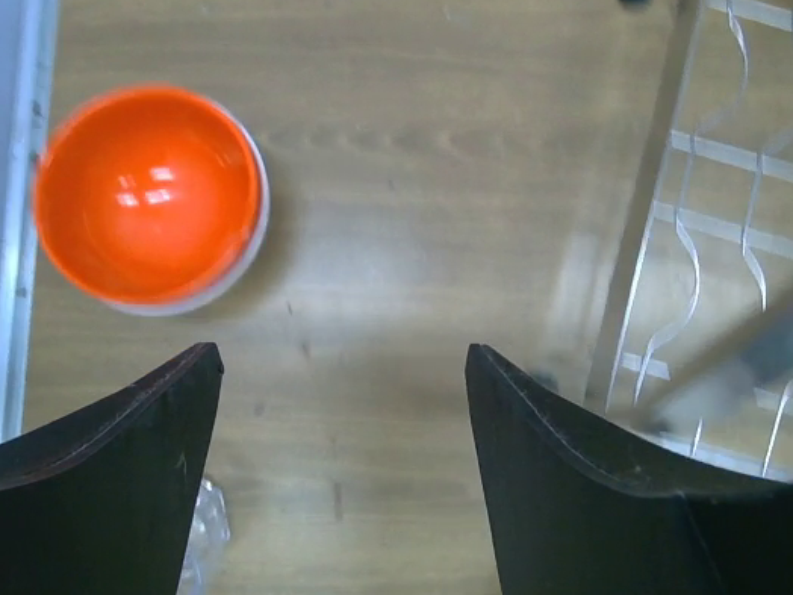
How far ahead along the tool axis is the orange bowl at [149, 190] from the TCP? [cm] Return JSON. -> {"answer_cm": 16.1}
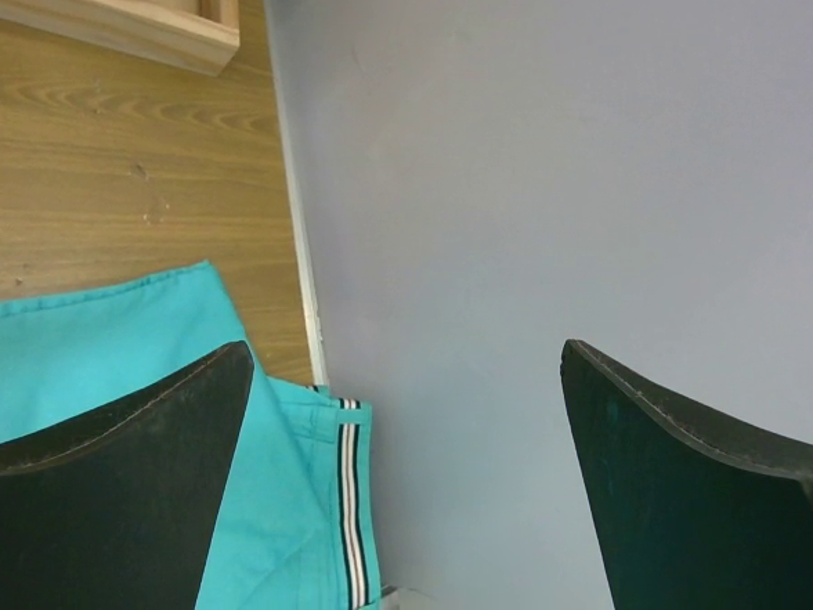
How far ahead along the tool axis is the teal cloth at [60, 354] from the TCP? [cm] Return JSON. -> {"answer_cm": 10.2}
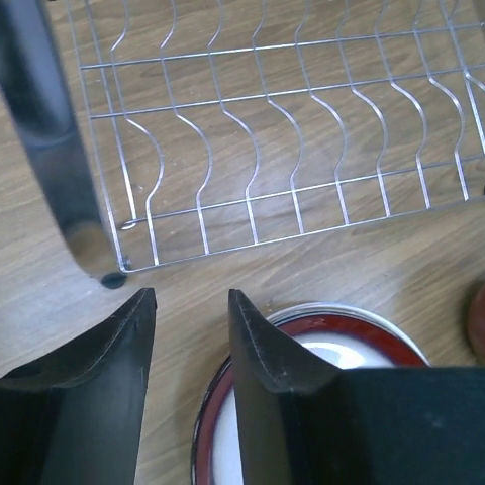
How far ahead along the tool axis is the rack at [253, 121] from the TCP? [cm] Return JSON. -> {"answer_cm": 24.0}
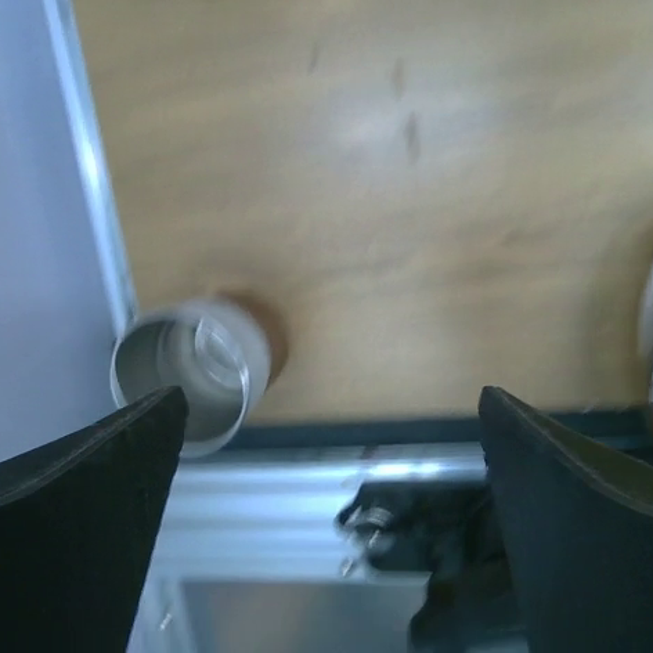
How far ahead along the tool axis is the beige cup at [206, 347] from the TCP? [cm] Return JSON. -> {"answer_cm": 14.1}
